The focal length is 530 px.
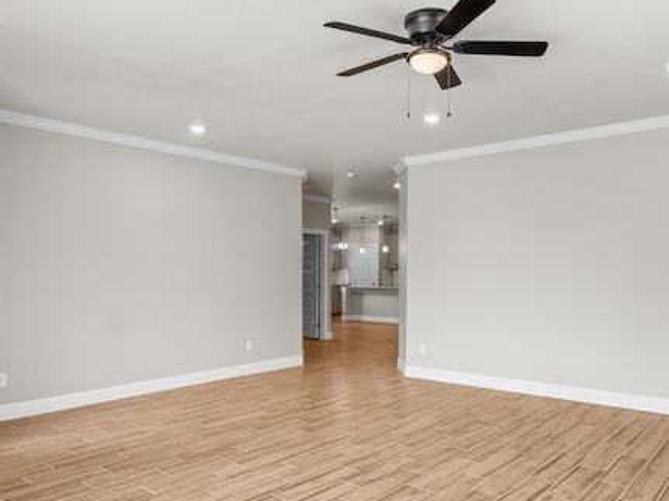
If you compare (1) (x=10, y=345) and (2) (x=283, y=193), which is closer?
(1) (x=10, y=345)

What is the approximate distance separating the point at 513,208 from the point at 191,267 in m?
3.75

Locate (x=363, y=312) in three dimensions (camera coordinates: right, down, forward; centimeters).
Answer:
(78, 160, 1334)

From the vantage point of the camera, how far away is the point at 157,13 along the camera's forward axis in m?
3.06

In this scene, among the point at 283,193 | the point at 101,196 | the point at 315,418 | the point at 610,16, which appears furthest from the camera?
the point at 283,193

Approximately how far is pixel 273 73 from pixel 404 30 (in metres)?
1.13

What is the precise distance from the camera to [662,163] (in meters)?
4.68

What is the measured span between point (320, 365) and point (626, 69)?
17.7 ft

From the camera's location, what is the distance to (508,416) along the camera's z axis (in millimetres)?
4638

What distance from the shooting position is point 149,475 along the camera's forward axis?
351cm

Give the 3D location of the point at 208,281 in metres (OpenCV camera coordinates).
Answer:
(-1.49, 0.38, 6.49)

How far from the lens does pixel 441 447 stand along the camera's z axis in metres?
3.86

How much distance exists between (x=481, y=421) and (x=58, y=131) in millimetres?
4849

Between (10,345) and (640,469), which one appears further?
(10,345)

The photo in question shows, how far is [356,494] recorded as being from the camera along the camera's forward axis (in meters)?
3.08

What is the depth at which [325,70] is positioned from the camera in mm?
3762

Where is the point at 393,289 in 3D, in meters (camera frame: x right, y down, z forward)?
(1.46, 0.95, 12.64)

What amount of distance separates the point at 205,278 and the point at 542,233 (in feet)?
12.9

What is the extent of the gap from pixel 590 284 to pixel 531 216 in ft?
3.16

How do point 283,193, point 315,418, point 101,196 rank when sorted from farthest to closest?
point 283,193 → point 101,196 → point 315,418

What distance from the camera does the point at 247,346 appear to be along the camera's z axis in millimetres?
6841

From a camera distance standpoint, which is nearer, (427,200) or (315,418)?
(315,418)

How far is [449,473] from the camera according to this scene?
334cm
